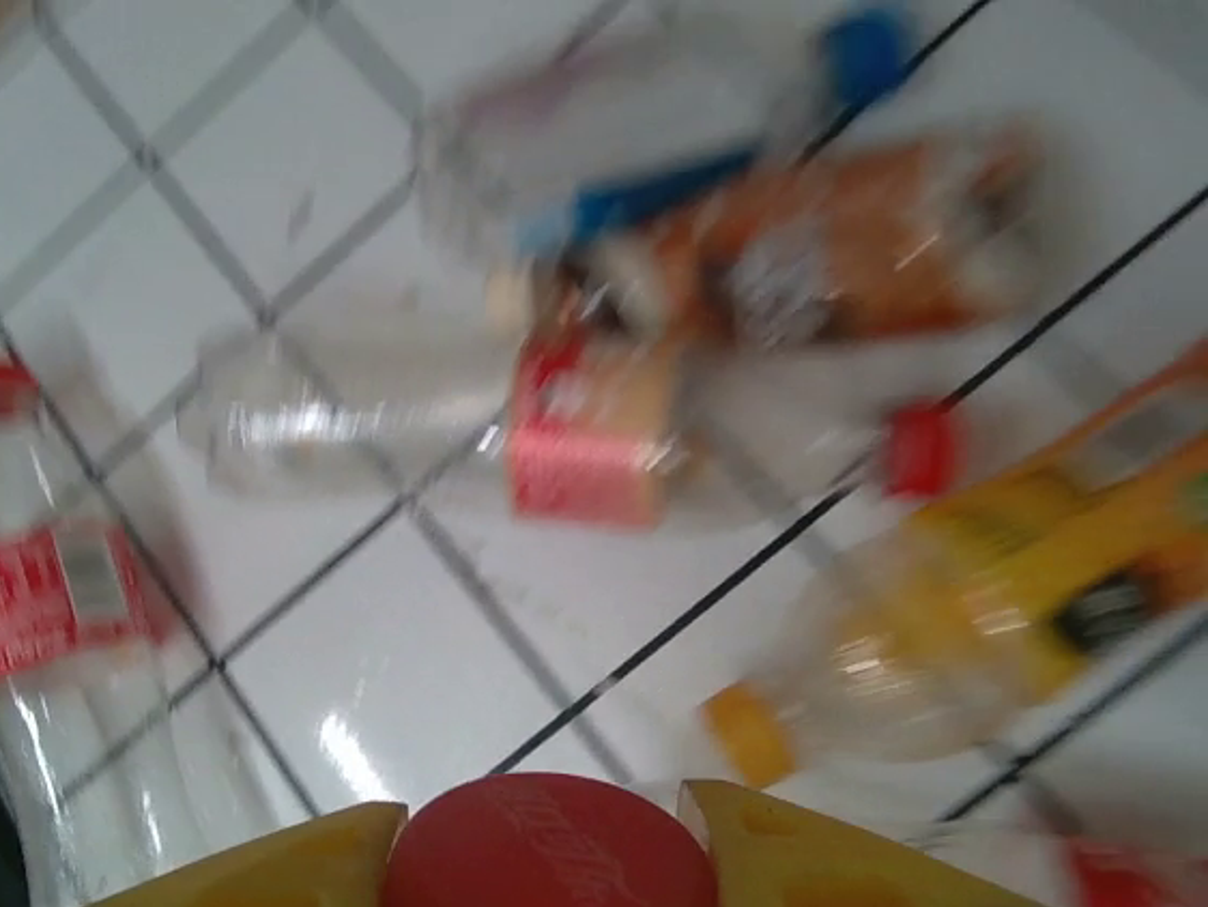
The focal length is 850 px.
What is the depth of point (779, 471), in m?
0.29
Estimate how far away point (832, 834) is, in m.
0.08
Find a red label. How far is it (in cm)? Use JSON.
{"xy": [54, 592], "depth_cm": 29.0}
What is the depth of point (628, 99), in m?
0.30
